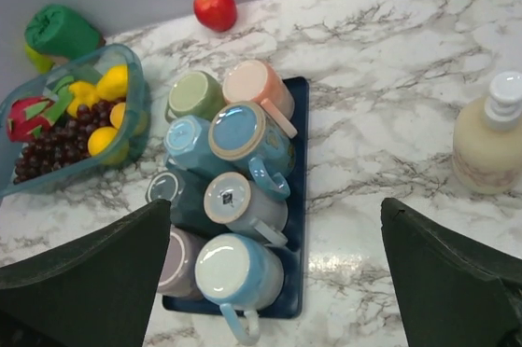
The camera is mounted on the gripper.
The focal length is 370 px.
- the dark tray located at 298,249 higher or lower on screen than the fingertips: lower
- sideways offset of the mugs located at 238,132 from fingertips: 5.6 cm to the left
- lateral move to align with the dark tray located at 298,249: 2.0 cm to the right
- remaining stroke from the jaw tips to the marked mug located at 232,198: 18.0 cm
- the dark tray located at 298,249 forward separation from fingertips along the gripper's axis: 14.3 cm
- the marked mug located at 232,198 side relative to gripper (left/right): left
